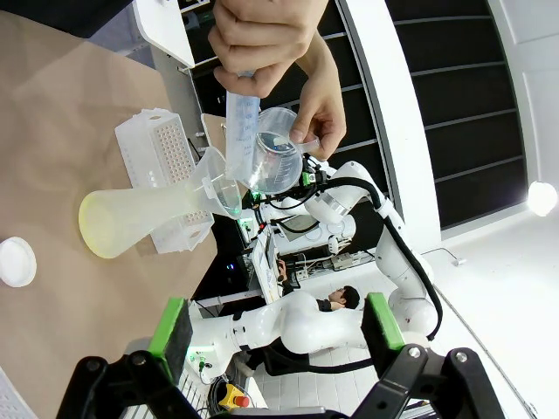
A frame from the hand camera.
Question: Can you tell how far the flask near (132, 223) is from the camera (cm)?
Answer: The flask near (132, 223) sits about 39.0 cm away.

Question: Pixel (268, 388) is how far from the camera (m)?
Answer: It's about 2.805 m away.

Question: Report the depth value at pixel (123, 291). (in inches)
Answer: Roughly 17.8 in.

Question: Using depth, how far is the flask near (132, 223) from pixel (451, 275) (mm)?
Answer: About 4410 mm, straight-line.

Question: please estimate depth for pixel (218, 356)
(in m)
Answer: Looks like 0.823 m.

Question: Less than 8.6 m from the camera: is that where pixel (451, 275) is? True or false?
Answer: True.

